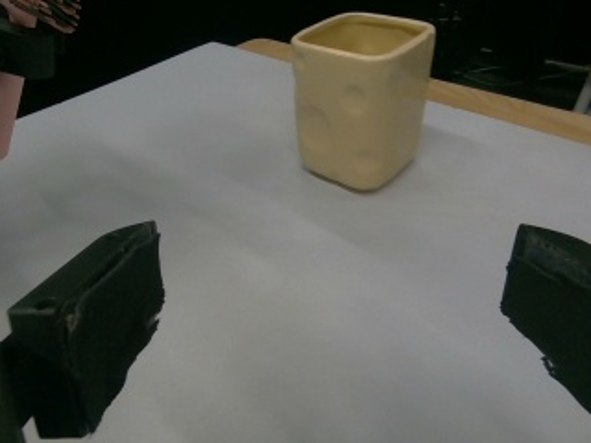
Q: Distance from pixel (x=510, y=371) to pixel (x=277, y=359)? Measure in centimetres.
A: 12.2 cm
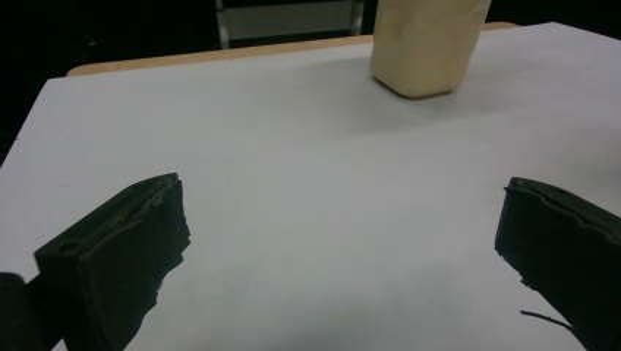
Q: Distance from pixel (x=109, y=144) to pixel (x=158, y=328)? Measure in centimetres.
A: 17.5 cm
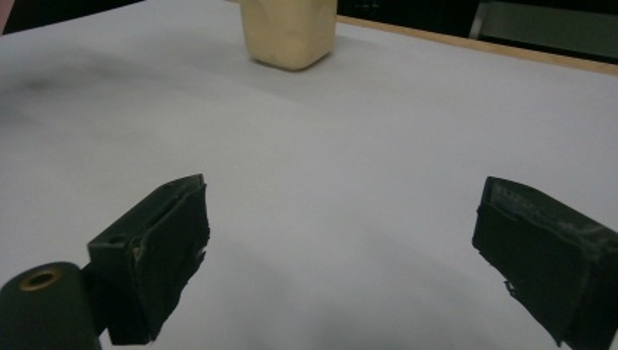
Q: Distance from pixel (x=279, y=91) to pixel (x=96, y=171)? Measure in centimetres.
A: 16.8 cm
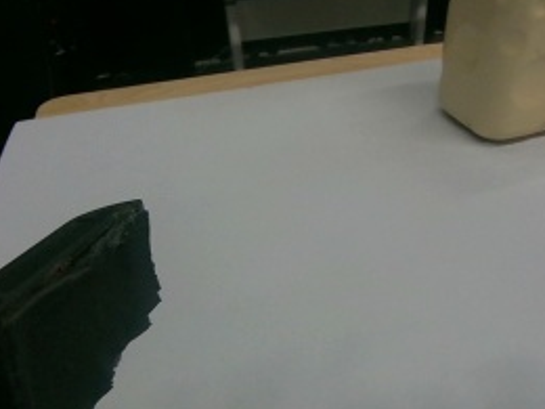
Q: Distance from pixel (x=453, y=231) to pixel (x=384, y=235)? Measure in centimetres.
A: 4.1 cm
